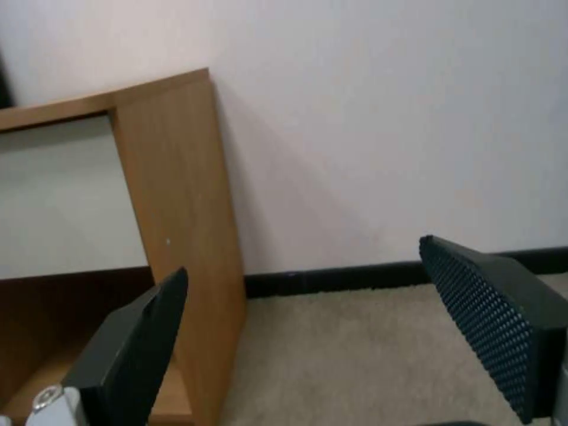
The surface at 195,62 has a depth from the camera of 61.5 centimeters.
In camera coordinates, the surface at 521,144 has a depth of 59.2 centimeters.
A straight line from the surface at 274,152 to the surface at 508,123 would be 48.6 centimeters long.
